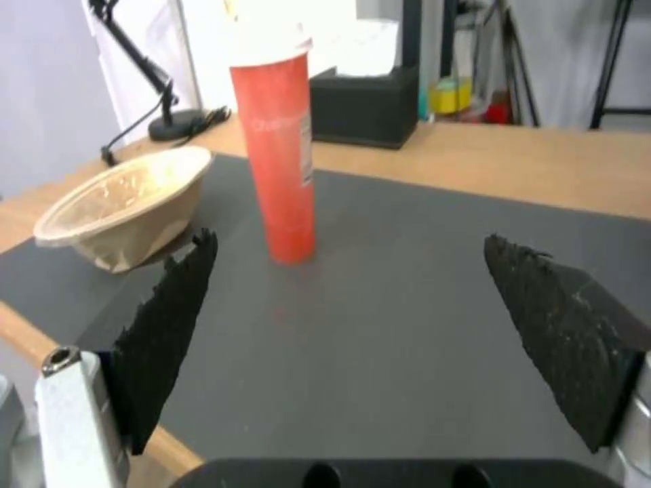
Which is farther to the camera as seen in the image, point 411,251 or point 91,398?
point 411,251

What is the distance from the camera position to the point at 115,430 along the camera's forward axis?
70 millimetres

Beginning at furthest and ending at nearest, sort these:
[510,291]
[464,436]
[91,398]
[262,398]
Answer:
[262,398] → [464,436] → [510,291] → [91,398]

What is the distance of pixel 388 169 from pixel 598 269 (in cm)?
30.5

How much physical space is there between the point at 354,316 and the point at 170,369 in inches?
9.49

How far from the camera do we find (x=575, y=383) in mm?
86

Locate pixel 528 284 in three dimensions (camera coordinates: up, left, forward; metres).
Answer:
(-0.010, -0.065, 0.104)

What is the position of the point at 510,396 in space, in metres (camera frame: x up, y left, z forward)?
(-0.085, -0.138, 0.243)

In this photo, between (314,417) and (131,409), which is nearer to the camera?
(131,409)

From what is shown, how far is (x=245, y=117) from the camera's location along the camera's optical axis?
12.61 inches

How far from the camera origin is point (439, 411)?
9.51 inches

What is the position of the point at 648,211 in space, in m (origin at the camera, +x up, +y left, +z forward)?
(0.029, -0.385, 0.387)

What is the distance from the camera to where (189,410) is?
10.48 inches

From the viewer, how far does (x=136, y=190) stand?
0.477m

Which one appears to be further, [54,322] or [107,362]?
[54,322]

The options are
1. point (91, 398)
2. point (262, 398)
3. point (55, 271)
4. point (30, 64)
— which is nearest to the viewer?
point (91, 398)

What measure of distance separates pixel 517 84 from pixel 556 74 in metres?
0.269

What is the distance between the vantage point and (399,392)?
0.839 feet

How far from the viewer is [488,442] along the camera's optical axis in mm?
221

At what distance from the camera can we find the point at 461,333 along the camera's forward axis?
28.9 centimetres

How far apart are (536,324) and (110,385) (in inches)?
4.54

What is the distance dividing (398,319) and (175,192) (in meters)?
0.279

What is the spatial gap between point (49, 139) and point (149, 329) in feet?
4.099
